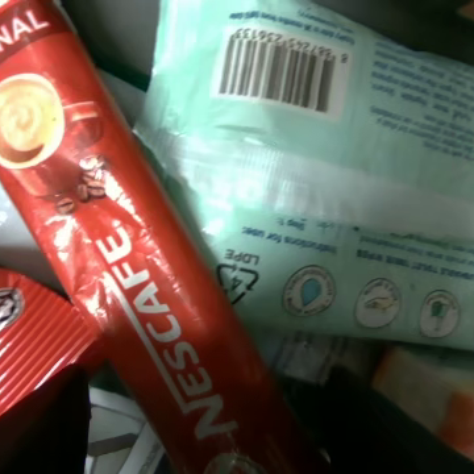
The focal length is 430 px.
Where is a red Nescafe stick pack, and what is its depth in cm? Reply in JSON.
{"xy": [4, 54], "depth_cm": 7.7}
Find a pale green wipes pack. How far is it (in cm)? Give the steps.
Position in the image: (364, 158)
Edge pixels: (294, 327), (392, 42)
Span in the image = √((392 − 294)² + (327 − 42)²) = 301 px
Actual span ≈ 6.8 cm
Distance from the camera = focal length × actual span / span in the image = 430 × 6.8 / 301 = 9.7 cm
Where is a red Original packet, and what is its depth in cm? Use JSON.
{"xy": [33, 340], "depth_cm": 8.9}
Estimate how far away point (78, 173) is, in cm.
8.0
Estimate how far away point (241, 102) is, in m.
0.088
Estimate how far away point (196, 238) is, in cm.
9.0
